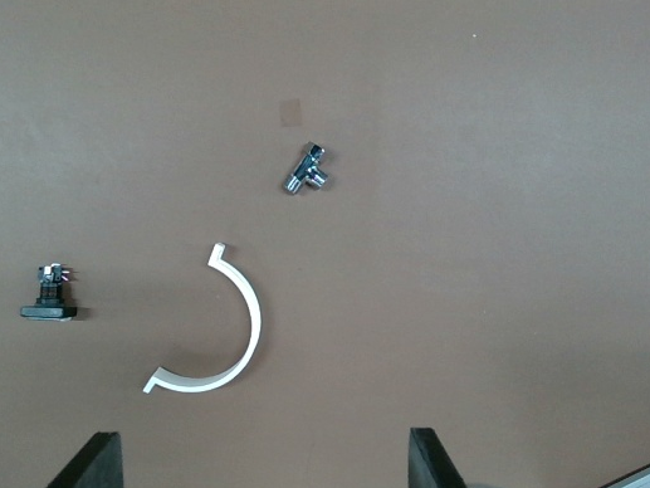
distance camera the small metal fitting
53.7cm
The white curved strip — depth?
54.8cm
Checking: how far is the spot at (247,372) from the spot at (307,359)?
7.3cm
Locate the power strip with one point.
This photo doesn't show any power strip.
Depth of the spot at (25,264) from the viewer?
55.4cm
